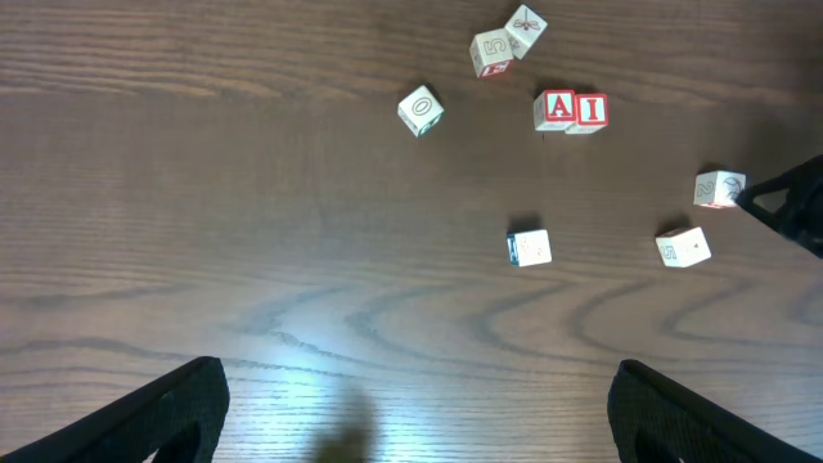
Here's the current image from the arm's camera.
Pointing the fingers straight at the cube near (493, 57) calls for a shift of 7.2 cm right and 4.8 cm up.
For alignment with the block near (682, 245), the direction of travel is right.
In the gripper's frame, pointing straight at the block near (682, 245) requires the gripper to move down.
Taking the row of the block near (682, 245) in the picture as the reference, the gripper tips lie below it.
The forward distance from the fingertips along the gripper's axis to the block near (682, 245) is 27.5 cm.
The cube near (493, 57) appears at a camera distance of 38.2 cm.
